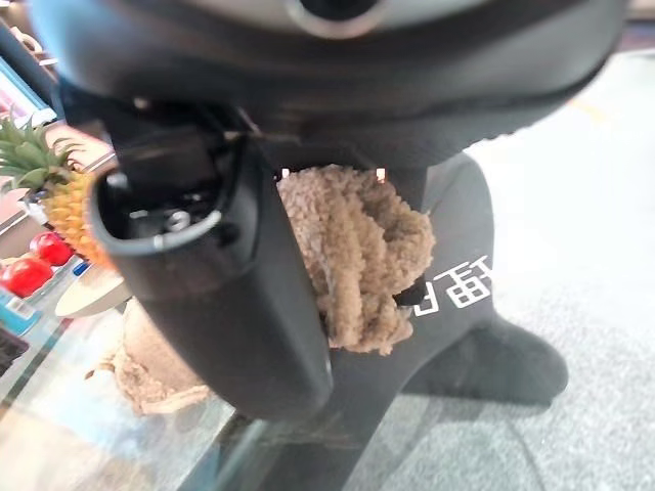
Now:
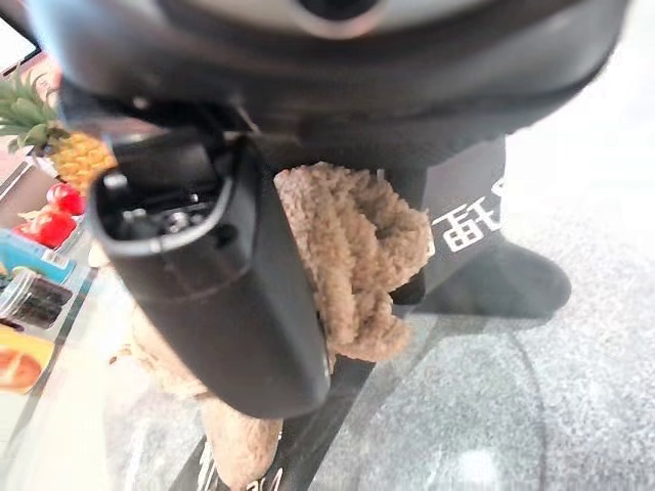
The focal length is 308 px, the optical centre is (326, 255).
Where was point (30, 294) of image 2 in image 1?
out of view
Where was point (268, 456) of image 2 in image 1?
out of view
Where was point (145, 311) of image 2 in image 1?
on the gripper
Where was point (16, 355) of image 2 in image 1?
out of view
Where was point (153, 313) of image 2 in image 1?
on the gripper
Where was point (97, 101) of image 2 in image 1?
on the gripper
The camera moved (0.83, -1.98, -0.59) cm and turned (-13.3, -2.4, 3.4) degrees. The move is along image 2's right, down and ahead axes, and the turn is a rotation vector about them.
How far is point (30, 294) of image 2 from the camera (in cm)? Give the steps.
Match in image 1: out of view, so can't triangulate
Depth by eye ≈ 45.2 cm
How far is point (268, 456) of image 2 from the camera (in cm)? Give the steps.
Match in image 1: out of view, so can't triangulate
Depth by eye ≈ 14.6 cm
